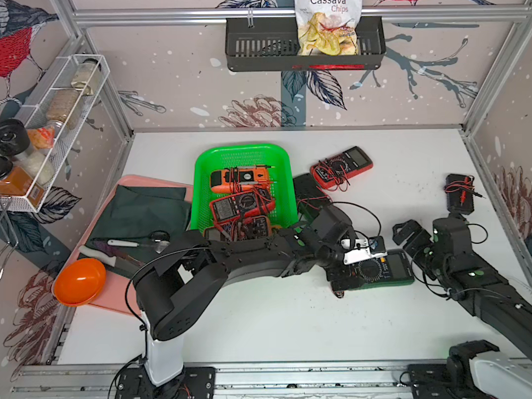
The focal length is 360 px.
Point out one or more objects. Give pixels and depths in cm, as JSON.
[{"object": "dark green cloth", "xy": [129, 209], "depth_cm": 101.8}]
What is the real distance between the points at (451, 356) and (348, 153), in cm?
60.1
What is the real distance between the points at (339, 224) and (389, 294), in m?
0.308
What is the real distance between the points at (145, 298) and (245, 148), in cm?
61.9
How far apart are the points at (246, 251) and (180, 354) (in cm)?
22.9
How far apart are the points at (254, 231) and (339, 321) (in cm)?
28.9
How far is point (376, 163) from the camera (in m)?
1.133
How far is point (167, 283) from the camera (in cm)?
49.5
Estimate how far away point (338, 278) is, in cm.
77.3
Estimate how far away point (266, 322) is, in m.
0.841
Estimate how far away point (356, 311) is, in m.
0.848
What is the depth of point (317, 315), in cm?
84.7
